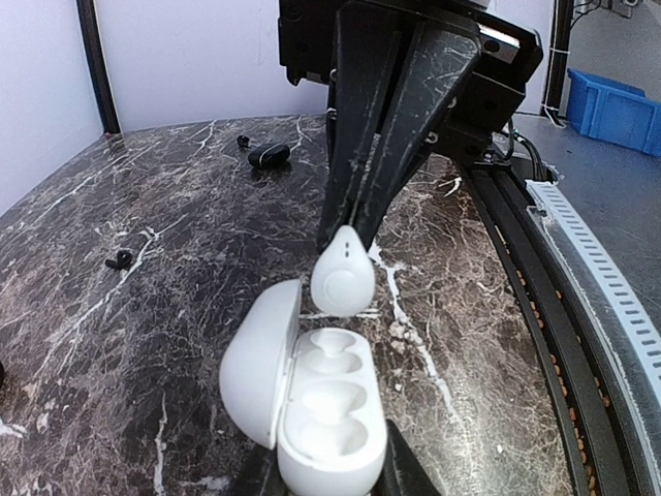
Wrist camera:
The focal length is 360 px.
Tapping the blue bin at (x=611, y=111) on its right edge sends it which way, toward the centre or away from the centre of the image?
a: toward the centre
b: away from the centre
a

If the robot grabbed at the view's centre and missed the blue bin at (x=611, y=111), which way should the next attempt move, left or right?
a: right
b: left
a

